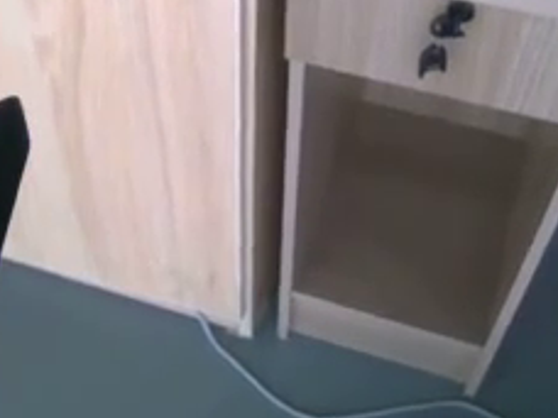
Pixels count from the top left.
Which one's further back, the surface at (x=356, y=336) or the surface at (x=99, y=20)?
surface at (x=356, y=336)

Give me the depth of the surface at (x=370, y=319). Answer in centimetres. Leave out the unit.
102.0

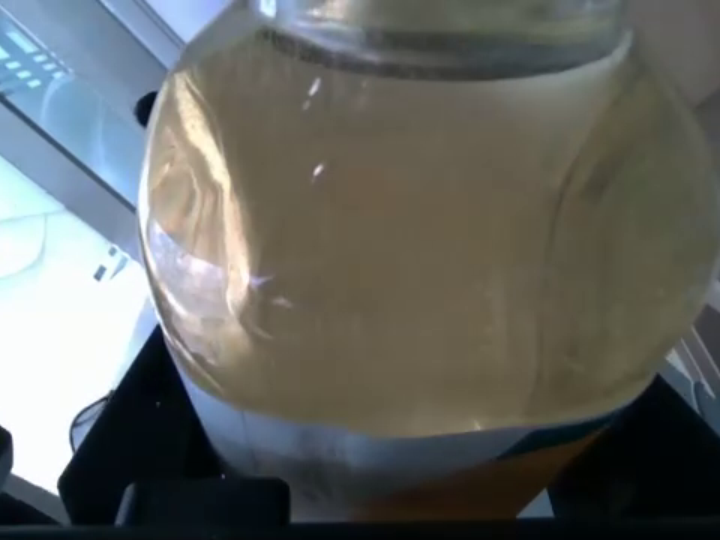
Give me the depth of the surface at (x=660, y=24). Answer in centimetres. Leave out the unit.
70.7

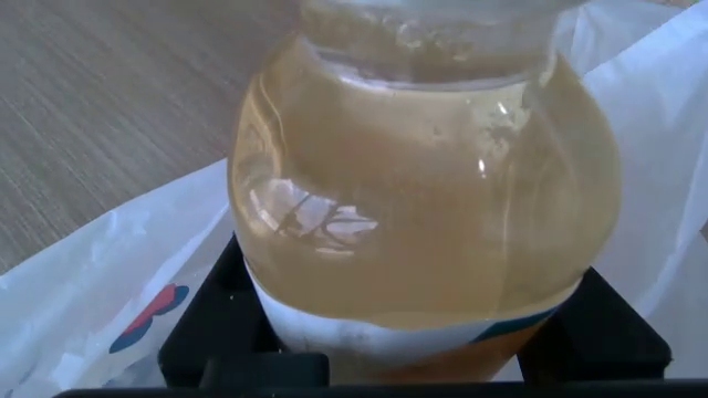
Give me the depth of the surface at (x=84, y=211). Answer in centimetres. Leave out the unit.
16.5

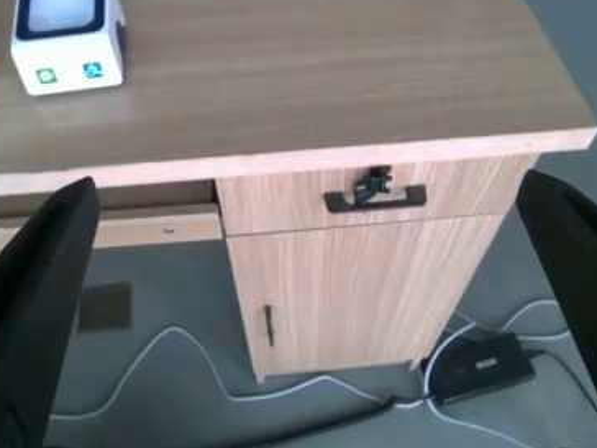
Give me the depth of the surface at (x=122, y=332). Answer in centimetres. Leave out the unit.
102.7

